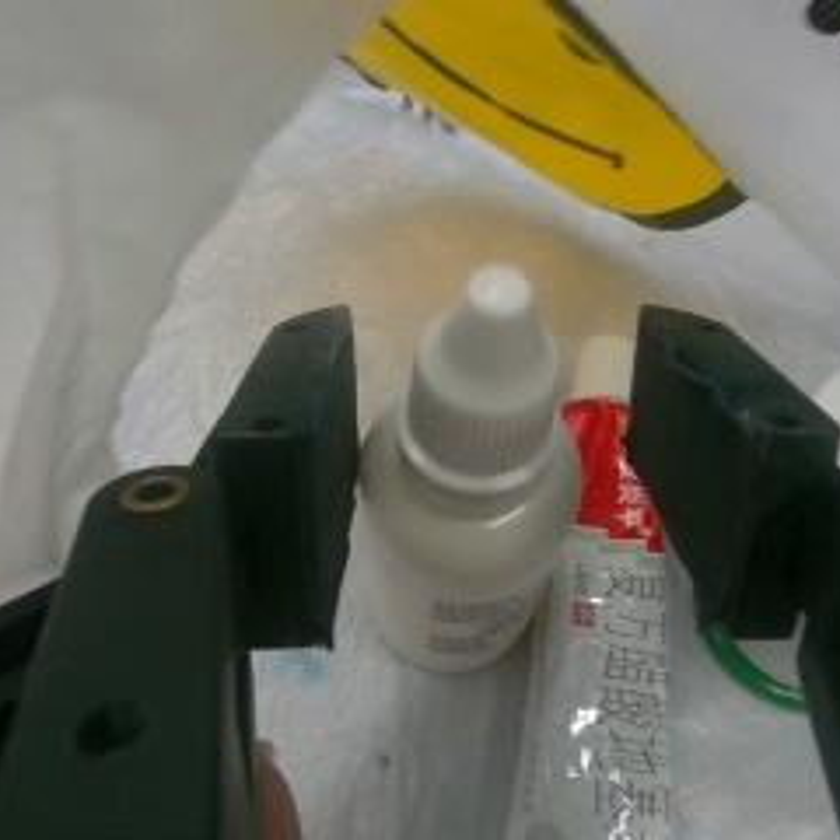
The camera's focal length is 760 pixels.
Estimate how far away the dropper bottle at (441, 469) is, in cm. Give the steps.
True span: about 2.9 cm
Edge pixels: (362, 469), (579, 469)
Apparent span = 579 - 362 = 217 px
Depth = focal length * true span / apparent span = 760 * 2.9 / 217 = 10.2 cm
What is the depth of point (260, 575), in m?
0.081
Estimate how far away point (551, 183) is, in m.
0.178
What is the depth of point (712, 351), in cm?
9.8
